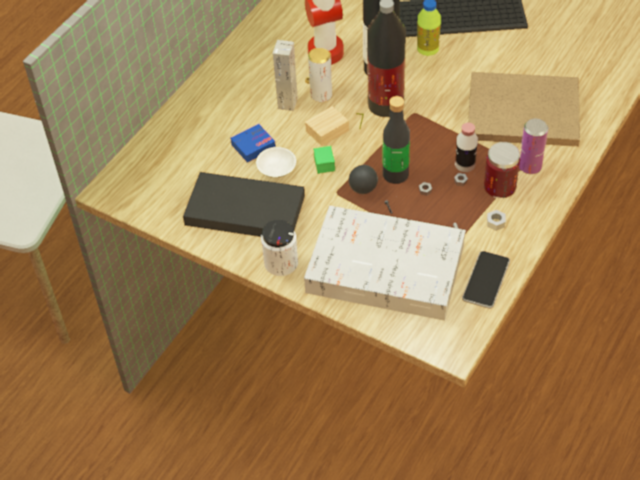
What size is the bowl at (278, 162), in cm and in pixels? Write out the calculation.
Actual size ~ 8.8 cm
Endpoints: (257, 162), (295, 162)
Apparent size = 295 - 257 = 38 px
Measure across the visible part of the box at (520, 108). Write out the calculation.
Actual size ~ 25.6 cm
Endpoints: (469, 105), (579, 112)
Apparent size = sqrt((579 - 469)**2 + (112 - 105)**2) = 110 px
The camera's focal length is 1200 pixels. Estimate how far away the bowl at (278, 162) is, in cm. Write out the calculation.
Depth = focal length * actual size / apparent size = 1200 * 8.8 / 38 = 277.9 cm
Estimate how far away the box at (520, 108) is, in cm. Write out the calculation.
Depth = focal length * actual size / apparent size = 1200 * 25.6 / 110 = 279.3 cm
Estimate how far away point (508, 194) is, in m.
2.675
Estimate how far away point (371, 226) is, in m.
2.584
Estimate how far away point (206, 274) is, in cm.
350.5
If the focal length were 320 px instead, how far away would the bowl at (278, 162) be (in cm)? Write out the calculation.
Depth = focal length * actual size / apparent size = 320 * 8.8 / 38 = 74.1 cm
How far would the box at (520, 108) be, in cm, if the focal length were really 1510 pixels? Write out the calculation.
Depth = focal length * actual size / apparent size = 1510 * 25.6 / 110 = 351.4 cm
